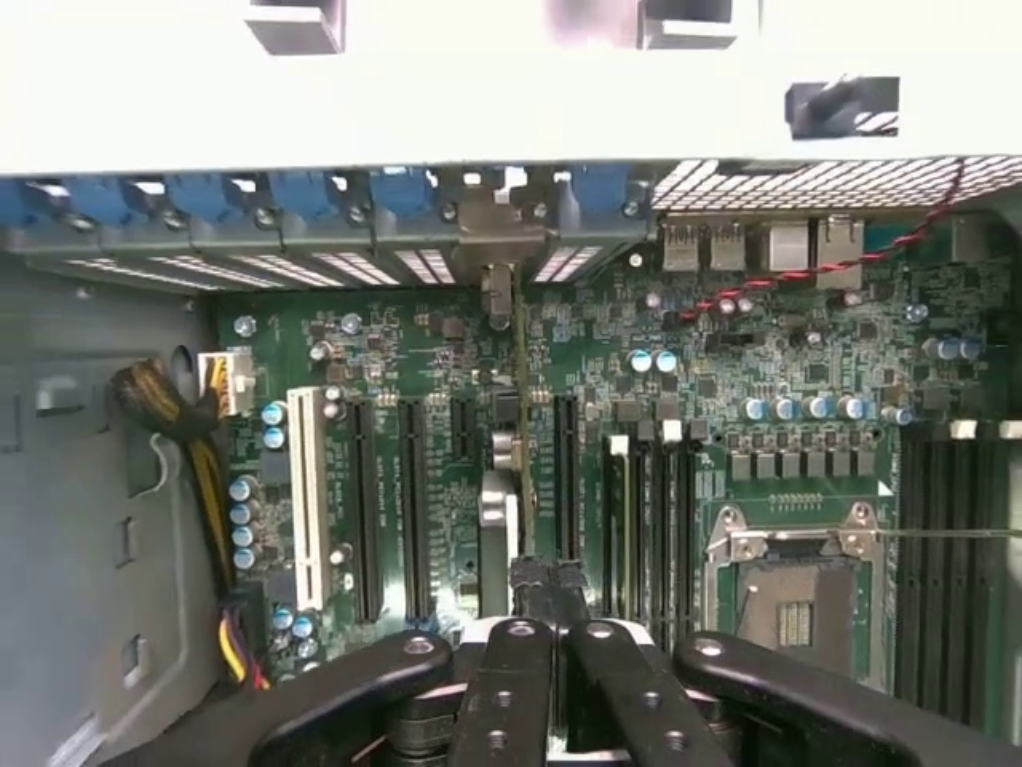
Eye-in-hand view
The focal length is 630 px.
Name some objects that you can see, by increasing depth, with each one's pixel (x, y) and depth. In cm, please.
- blue plastic clip: [115, 202]; 12.7 cm
- blue plastic clip: [214, 198]; 12.8 cm
- blue plastic clip: [308, 195]; 12.8 cm
- blue plastic clip: [406, 192]; 12.9 cm
- blue plastic clip: [596, 189]; 13.1 cm
- white PCI slot: [307, 454]; 23.9 cm
- blue silver capacitor: [275, 413]; 24.3 cm
- black PCIe slot: [361, 419]; 24.4 cm
- blue silver capacitor: [273, 438]; 24.4 cm
- blue silver capacitor: [243, 537]; 24.5 cm
- blue silver capacitor: [243, 558]; 24.5 cm
- blue silver capacitor: [281, 620]; 24.8 cm
- blue silver capacitor: [783, 409]; 24.8 cm
- black PCIe slot: [566, 441]; 24.9 cm
- blue silver capacitor: [818, 408]; 24.9 cm
- black PCIe slot: [412, 454]; 24.9 cm
- blue silver capacitor: [754, 409]; 25.0 cm
- blue silver capacitor: [302, 627]; 25.0 cm
- green motherboard: [732, 464]; 25.4 cm

